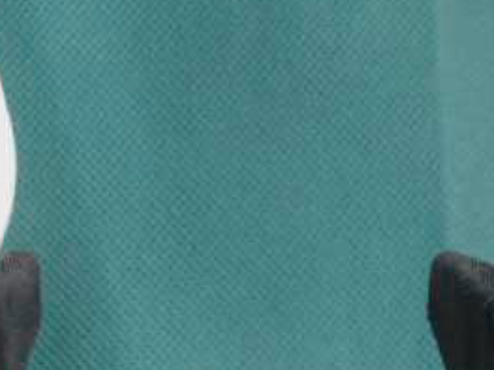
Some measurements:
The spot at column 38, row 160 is 0.0 cm above the table.
